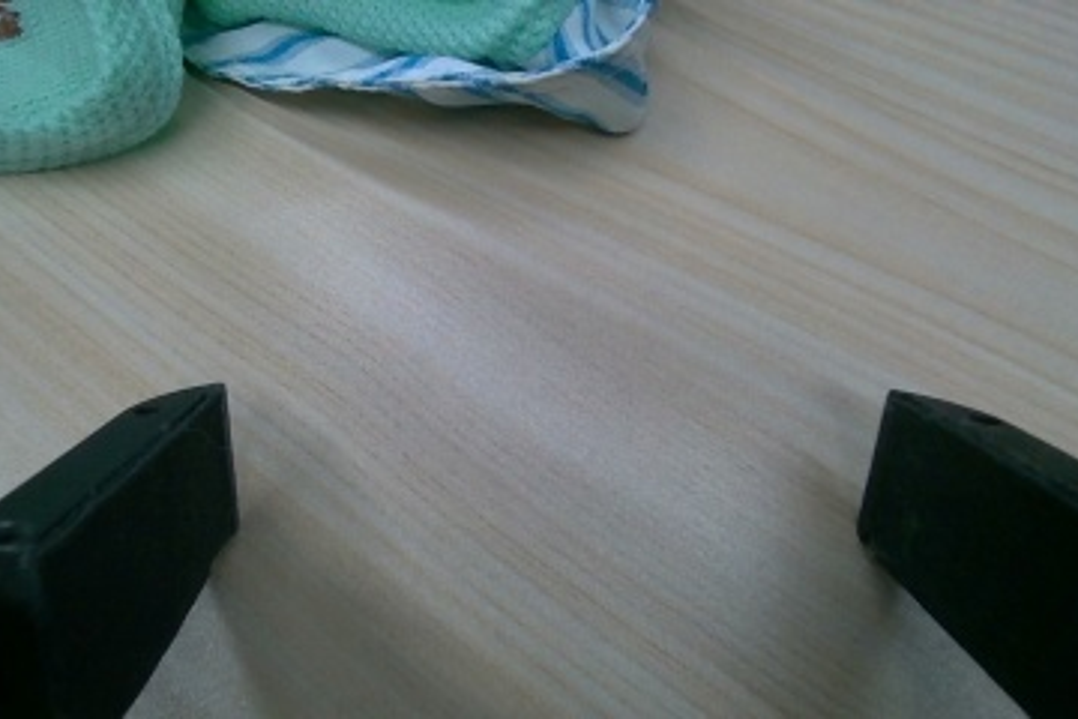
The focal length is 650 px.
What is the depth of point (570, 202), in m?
0.126
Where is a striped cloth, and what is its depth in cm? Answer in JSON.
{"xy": [582, 82], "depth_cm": 12.0}
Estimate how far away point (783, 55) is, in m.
0.144
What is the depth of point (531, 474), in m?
0.102
